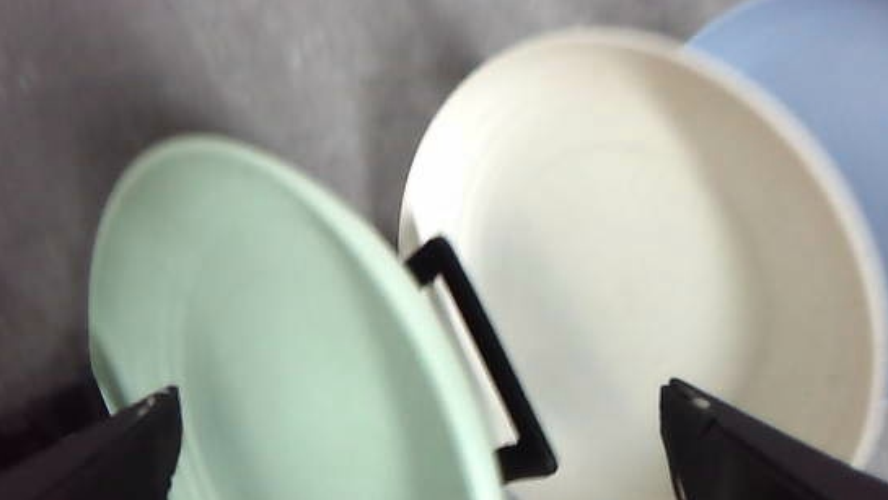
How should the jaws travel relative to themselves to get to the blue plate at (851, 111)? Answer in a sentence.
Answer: Reaching the blue plate at (851, 111) means the fingers travel 198 millimeters to the right, 15 millimeters up and 230 millimeters forward.
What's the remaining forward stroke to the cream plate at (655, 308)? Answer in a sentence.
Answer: The cream plate at (655, 308) lies ahead of the gripper tips, along the gripper axis, by 138 millimeters.
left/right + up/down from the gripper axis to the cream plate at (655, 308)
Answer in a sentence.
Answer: To center the cream plate at (655, 308) on the tool axis, the gripper moves 87 millimeters to the right and 43 millimeters down.
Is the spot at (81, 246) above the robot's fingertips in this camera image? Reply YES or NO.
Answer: YES.
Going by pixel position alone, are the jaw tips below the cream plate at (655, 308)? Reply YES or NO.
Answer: YES.
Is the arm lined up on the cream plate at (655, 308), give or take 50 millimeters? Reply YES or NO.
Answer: NO
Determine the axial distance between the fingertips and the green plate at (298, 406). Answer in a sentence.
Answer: The along-axis distance from the fingertips to the green plate at (298, 406) works out to 90 millimeters.
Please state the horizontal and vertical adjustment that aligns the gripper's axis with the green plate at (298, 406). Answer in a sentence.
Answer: To center the green plate at (298, 406) on the tool axis, the gripper moves 39 millimeters to the left and 55 millimeters down.
